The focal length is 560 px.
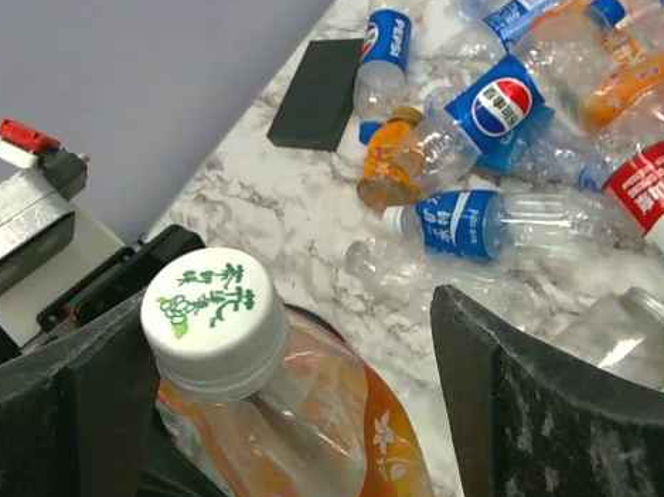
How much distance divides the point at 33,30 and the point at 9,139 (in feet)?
1.72

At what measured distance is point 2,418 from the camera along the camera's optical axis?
0.234ft

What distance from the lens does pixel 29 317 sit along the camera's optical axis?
0.22 meters

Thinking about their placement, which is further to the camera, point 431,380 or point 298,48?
point 298,48

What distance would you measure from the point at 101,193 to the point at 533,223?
22.46 inches

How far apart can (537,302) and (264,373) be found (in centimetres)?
42.7

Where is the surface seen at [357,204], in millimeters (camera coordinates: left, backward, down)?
(-29, -641, -51)

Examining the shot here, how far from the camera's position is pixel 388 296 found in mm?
574

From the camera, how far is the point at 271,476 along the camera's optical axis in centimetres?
16.1

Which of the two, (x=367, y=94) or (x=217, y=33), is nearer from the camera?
(x=367, y=94)

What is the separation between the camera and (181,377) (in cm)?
12.5

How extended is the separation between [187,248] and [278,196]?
46.7cm

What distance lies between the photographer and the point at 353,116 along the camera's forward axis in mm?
700

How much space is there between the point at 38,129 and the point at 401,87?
1.477 ft

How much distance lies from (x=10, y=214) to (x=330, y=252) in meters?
0.46

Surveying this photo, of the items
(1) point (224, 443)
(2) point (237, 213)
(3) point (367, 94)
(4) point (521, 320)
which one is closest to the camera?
(1) point (224, 443)

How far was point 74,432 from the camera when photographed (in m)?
0.09

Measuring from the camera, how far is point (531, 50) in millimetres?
501

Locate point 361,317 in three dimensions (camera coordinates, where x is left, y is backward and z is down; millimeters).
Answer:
(-31, -578, 71)

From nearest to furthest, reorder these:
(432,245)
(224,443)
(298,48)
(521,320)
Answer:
(224,443) → (521,320) → (432,245) → (298,48)

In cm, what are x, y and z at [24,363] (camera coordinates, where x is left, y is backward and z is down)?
(5.2, -9.4, 2.0)

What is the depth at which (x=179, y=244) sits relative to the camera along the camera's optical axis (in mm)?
242

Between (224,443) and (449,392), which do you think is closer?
(449,392)
